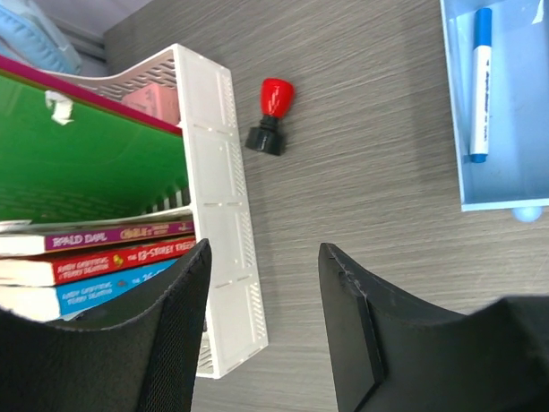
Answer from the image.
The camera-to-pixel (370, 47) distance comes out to 33.6 centimeters.
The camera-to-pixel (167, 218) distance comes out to 38.5 centimeters.
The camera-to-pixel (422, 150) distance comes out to 31.4 centimeters.
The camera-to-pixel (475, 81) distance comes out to 28.0 centimeters.
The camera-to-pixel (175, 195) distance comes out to 45.9 centimeters.
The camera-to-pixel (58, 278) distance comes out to 25.6 centimeters.
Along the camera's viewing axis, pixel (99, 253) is 28.9 centimeters out.
